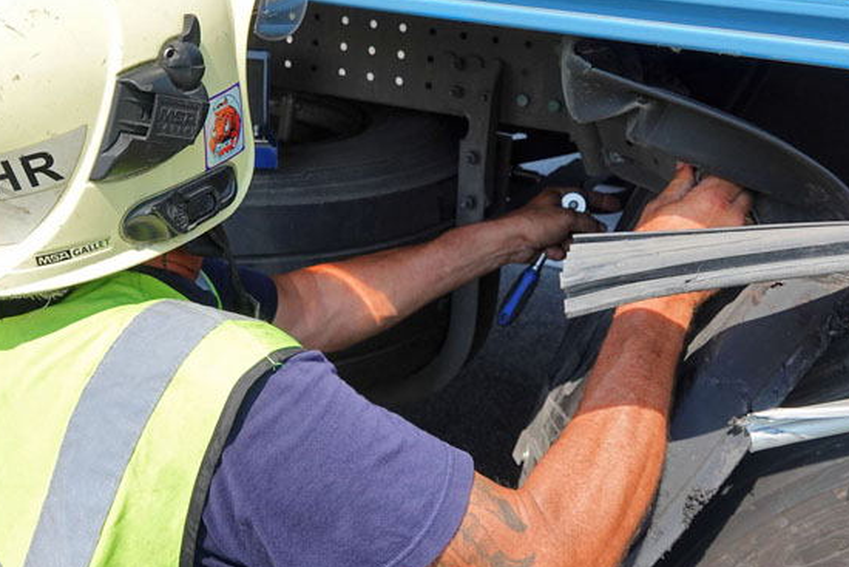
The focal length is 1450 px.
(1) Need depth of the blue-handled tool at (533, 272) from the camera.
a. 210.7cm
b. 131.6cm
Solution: b
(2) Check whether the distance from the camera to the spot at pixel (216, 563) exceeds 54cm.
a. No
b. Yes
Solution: b
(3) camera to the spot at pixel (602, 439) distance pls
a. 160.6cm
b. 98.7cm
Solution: b
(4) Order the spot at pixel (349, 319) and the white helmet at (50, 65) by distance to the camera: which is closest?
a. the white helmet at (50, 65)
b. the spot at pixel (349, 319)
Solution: a
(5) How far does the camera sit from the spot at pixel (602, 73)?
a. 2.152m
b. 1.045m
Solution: b
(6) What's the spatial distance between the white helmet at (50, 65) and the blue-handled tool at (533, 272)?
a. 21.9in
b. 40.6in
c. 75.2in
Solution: a
